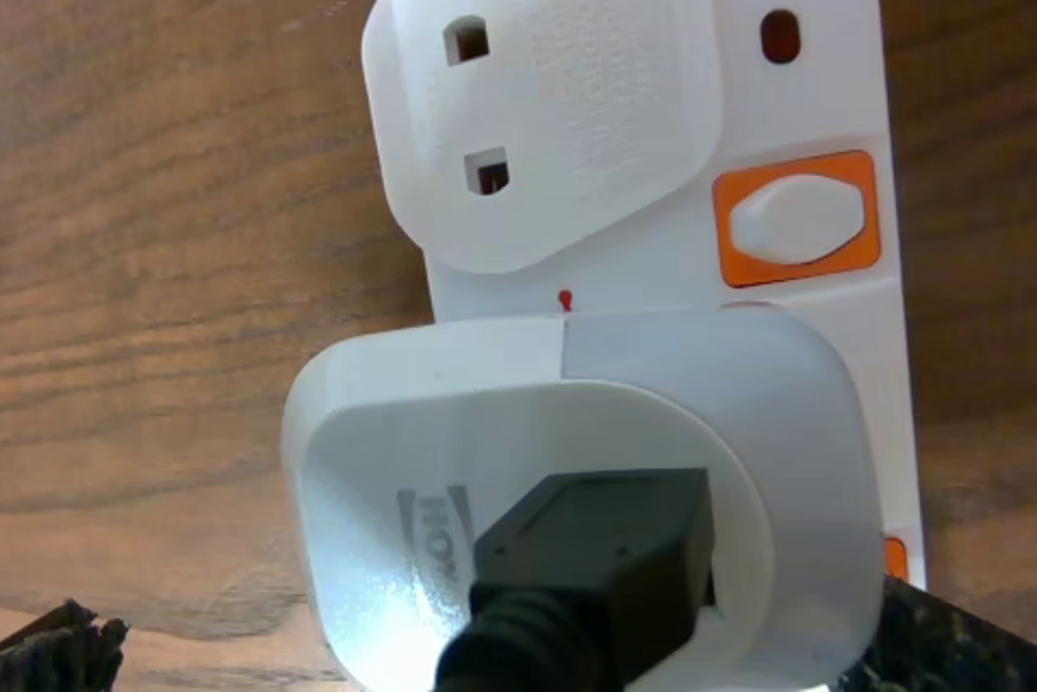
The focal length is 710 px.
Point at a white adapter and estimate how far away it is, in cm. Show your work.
Position in the image: (634, 150)
Edges: (326, 353), (903, 353)
Size in pixels = 903 - 326 = 577 px
Physical size: about 7.8 cm
Depth = focal length * physical size / size in pixels = 710 * 7.8 / 577 = 9.6 cm
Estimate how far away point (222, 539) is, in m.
0.163
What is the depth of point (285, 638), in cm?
16.3
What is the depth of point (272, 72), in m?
0.139
